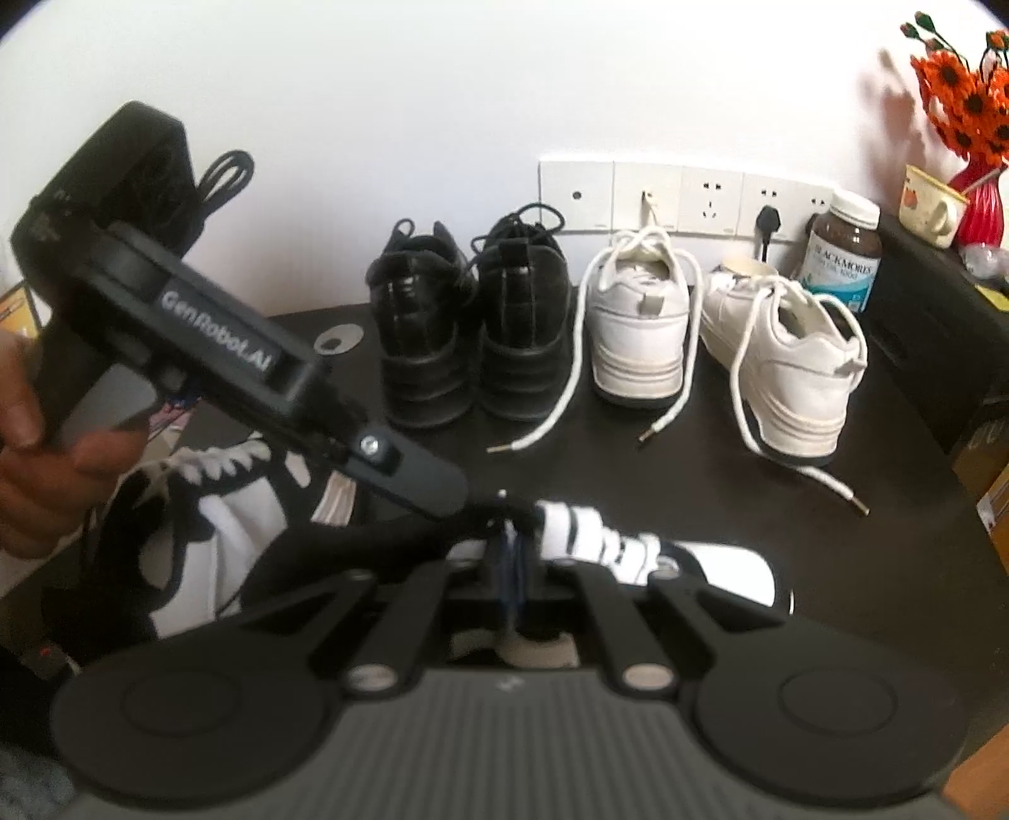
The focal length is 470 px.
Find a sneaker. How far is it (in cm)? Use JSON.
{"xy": [422, 283], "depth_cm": 33.1}
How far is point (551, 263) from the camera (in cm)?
33.2
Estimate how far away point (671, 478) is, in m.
0.33
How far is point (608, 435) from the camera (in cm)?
36.8
